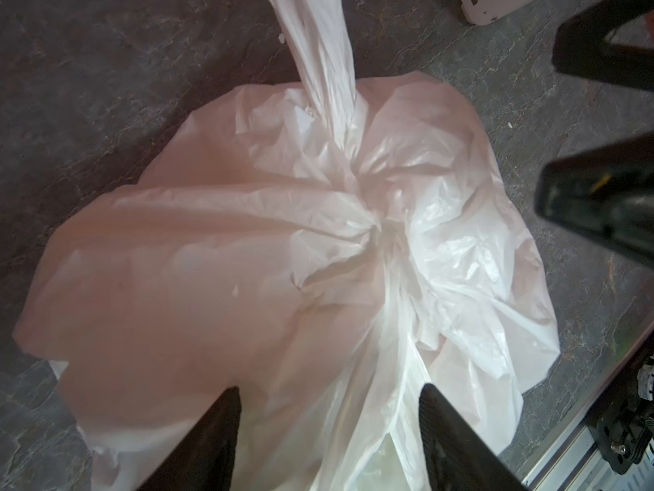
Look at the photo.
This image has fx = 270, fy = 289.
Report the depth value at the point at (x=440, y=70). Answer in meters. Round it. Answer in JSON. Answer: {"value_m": 0.26}
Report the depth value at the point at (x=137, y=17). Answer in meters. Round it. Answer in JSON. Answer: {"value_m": 0.19}
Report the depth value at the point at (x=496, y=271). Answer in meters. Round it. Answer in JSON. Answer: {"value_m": 0.10}
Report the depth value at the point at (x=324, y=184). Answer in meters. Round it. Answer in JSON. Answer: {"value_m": 0.10}
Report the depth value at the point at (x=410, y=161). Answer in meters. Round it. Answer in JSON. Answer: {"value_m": 0.10}
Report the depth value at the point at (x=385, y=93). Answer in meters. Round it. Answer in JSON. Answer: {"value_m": 0.11}
